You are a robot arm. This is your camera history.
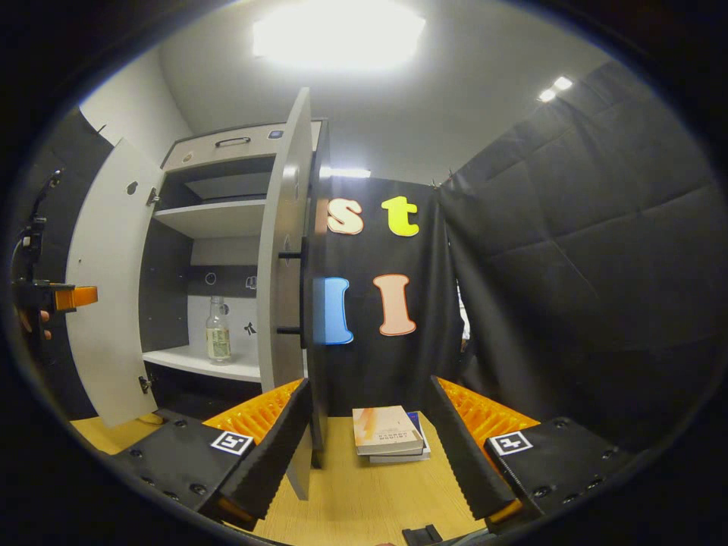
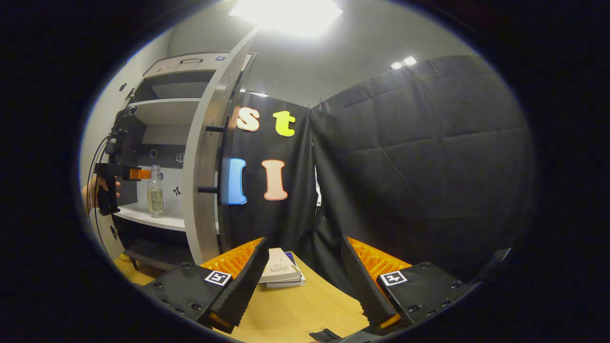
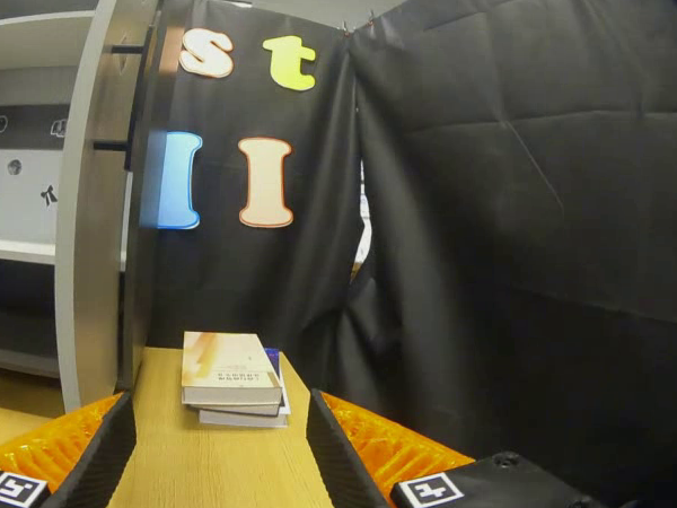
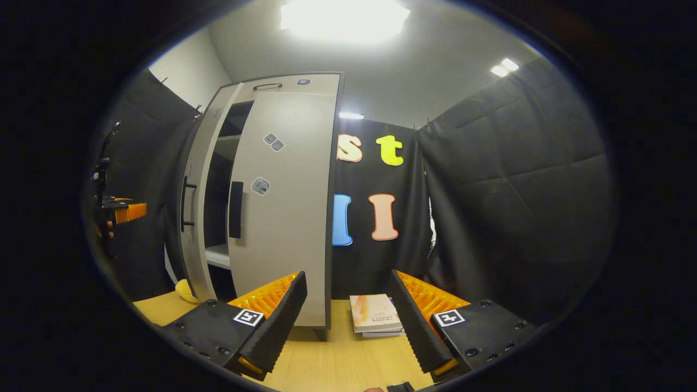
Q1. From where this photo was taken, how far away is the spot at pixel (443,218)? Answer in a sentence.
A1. In this image, the depth of the spot at pixel (443,218) is roughly 0.874 metres.

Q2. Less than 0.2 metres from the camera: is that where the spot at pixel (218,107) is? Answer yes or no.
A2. No

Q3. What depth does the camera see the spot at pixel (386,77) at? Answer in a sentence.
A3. From where the picture was taken, the spot at pixel (386,77) is about 1.287 metres away.

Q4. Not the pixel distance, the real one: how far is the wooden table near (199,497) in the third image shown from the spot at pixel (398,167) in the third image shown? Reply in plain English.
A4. Straight-line distance, the wooden table near (199,497) in the third image shown to the spot at pixel (398,167) in the third image shown: 0.982 metres.

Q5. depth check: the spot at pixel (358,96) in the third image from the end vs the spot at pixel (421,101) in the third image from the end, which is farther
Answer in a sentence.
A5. Depth comparison of the spot at pixel (358,96) in the third image from the end and the spot at pixel (421,101) in the third image from the end: the farther is the spot at pixel (358,96) in the third image from the end.

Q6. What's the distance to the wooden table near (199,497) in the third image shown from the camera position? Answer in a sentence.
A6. The estimated depth of the wooden table near (199,497) in the third image shown from the camera is 0.396 metres.

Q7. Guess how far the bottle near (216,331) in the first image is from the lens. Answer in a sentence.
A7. The bottle near (216,331) in the first image is at a depth of 0.506 metres.

